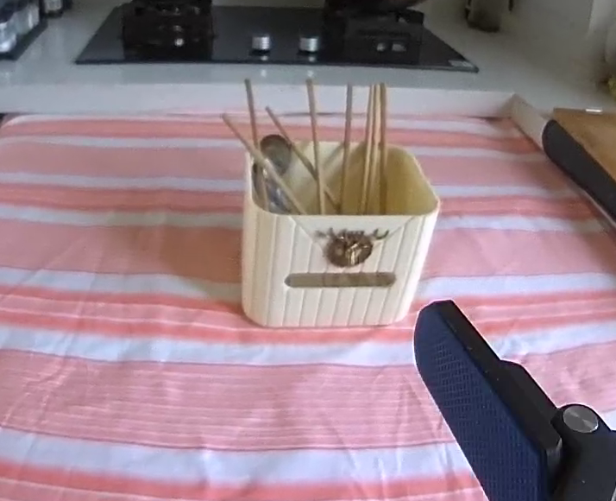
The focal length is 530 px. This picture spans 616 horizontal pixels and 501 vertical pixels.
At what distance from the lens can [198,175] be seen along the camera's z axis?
2.200ft

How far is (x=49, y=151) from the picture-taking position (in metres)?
0.672

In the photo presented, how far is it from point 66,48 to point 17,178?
40.3 centimetres

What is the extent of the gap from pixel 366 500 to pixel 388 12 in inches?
35.70

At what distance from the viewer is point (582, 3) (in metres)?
0.934

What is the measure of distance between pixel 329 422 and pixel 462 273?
24.2 centimetres

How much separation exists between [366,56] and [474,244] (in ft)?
1.644

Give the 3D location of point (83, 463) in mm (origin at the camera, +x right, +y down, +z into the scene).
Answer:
(-154, 163, 347)

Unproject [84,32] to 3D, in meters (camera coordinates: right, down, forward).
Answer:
(-0.454, -0.445, 0.961)

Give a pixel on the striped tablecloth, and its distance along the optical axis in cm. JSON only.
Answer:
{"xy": [194, 487], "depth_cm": 35.0}

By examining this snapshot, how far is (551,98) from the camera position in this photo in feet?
2.892

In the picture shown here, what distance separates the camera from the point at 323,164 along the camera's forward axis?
20.52 inches

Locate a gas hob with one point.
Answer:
[270, 38]

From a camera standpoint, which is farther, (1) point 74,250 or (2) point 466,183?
(2) point 466,183

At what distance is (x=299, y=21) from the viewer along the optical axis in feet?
3.682

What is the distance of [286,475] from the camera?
14.54 inches

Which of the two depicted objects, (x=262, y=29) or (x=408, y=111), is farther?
(x=262, y=29)

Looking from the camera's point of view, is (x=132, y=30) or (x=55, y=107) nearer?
(x=55, y=107)

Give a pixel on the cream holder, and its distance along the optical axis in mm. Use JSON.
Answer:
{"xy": [339, 245], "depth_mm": 432}

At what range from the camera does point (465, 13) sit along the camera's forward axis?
130.0 cm
